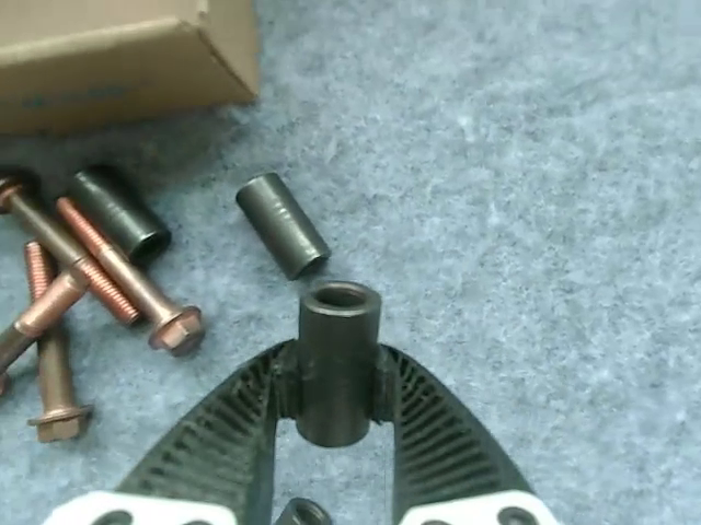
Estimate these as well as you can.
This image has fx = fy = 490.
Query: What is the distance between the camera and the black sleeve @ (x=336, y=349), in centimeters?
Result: 10.6 centimeters
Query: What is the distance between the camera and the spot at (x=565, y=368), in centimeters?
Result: 16.3 centimeters
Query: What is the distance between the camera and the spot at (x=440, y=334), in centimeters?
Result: 16.9 centimeters
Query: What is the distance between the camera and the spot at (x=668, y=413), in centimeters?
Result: 15.9 centimeters
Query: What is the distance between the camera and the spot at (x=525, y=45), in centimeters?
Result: 16.8 centimeters
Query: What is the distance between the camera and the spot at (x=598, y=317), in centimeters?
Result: 16.3 centimeters
